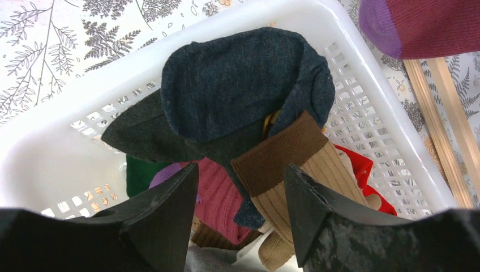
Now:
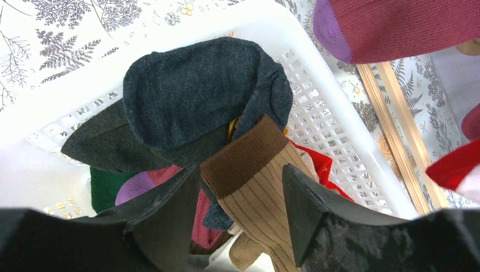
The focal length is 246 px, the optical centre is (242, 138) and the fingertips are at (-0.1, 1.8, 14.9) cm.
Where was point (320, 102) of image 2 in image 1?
[363, 100]
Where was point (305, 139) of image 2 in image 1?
[343, 138]
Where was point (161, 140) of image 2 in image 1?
[195, 132]
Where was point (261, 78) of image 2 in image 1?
[303, 72]
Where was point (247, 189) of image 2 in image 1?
[281, 188]
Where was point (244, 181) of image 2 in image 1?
[279, 180]
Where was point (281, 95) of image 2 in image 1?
[323, 91]
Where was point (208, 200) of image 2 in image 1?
[240, 197]
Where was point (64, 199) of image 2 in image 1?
[102, 184]
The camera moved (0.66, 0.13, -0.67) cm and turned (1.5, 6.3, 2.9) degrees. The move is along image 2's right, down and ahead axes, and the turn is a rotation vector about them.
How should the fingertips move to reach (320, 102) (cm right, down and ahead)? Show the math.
In image 1: (363, 100)
Lens distortion: small
With the camera's turn undone = (363, 100) rotated by (-1.5, -6.3, -2.9) degrees = (329, 103)
Disparity in x = 329 - 320 = 9 px, too small to triangulate
Depth by eye: about 22.5 cm
Right of the camera = (x - centre x) * depth / focal length = (320 - 242) * 22.5 / 246 = 7.1 cm
Down from the camera = (y - centre y) * depth / focal length = (102 - 138) * 22.5 / 246 = -3.3 cm
From the fingertips = (right, down, depth) - fingertips = (7.1, -3.3, 22.5) - (-0.1, 1.8, 14.9) = (7.2, -5.1, 7.6) cm
Between the fingers? no
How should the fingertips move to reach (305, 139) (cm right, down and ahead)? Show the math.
In image 1: (343, 138)
Lens distortion: small
With the camera's turn undone = (343, 138) rotated by (-1.5, -6.3, -2.9) degrees = (313, 140)
Disparity in x = 313 - 305 = 8 px, too small to triangulate
Depth by eye: about 25.7 cm
Right of the camera: about 6.7 cm
Down from the camera: about 0.0 cm
From the fingertips = (right, down, depth) - fingertips = (6.7, 0.0, 25.7) - (-0.1, 1.8, 14.9) = (6.8, -1.8, 10.8) cm
Between the fingers? no
